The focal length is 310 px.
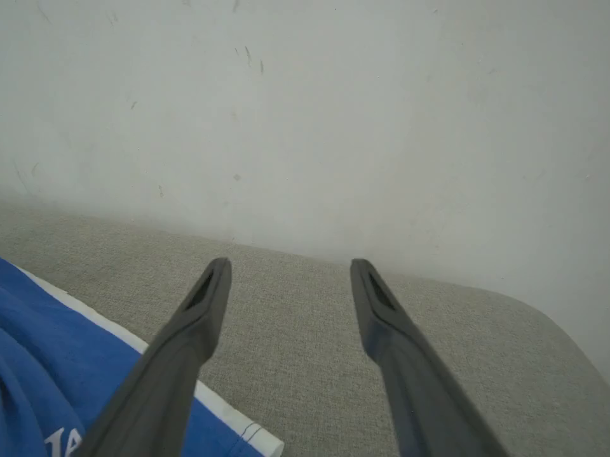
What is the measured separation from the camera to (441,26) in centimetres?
35.3

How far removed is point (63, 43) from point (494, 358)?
0.624m

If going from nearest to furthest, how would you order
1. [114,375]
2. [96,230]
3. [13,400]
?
[13,400], [114,375], [96,230]

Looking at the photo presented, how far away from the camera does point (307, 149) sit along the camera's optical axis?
1.415ft

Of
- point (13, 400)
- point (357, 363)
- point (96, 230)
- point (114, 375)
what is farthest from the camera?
point (96, 230)

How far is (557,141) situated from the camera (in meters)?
0.384

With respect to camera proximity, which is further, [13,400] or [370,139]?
[370,139]

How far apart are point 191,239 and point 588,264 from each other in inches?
21.36

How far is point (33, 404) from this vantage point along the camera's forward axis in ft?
0.467

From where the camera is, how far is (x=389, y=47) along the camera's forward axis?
36.8 centimetres

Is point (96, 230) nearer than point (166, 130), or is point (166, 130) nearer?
point (96, 230)

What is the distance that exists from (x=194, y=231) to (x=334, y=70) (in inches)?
12.51

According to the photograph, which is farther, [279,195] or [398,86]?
[279,195]

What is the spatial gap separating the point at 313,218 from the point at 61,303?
1.070 ft

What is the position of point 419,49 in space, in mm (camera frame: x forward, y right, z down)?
(366, 126, -199)

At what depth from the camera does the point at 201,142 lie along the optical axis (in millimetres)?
447

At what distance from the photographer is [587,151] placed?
0.383 metres

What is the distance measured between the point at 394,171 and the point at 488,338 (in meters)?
0.230

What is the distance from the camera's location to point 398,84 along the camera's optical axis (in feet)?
1.258

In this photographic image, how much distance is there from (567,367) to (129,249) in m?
0.451

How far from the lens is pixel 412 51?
0.368m

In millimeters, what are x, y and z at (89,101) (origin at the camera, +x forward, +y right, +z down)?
(441, -306, -181)

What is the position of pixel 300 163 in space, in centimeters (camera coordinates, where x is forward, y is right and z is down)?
(44.1, -0.8, -9.0)
